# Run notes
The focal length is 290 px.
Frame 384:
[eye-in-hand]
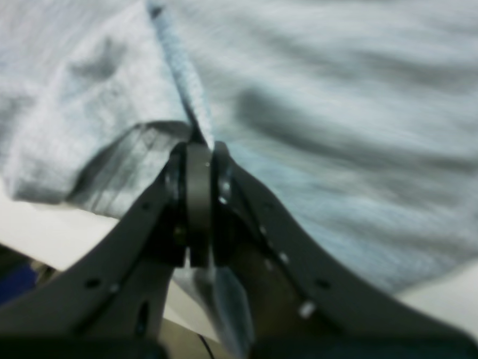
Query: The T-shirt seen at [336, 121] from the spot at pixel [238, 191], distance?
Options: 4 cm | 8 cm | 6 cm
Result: 8 cm
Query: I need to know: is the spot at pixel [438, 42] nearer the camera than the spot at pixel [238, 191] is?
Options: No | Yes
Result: No
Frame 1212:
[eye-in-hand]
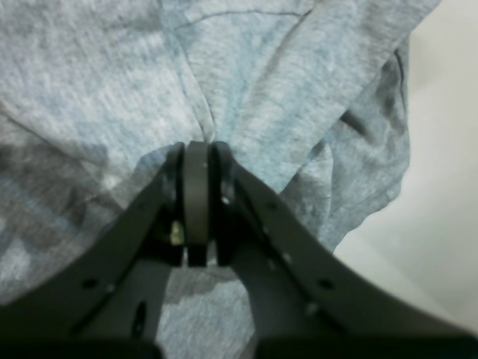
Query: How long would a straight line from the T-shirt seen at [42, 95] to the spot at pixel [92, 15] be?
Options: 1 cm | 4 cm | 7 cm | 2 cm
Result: 4 cm
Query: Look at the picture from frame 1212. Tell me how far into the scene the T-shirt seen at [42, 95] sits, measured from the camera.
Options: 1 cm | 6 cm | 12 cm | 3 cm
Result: 12 cm
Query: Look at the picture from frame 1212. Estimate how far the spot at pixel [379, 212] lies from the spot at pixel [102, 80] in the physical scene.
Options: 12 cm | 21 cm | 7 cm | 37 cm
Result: 21 cm
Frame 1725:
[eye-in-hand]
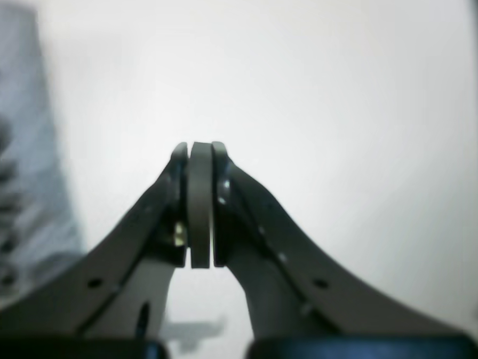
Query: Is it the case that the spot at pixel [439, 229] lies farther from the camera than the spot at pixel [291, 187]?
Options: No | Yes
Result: Yes
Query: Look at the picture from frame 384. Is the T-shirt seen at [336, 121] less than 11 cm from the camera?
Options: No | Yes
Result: No
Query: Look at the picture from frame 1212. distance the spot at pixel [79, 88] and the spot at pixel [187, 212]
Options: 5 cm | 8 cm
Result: 8 cm
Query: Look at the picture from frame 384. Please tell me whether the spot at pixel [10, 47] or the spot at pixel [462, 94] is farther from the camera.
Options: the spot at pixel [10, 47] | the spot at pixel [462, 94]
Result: the spot at pixel [462, 94]
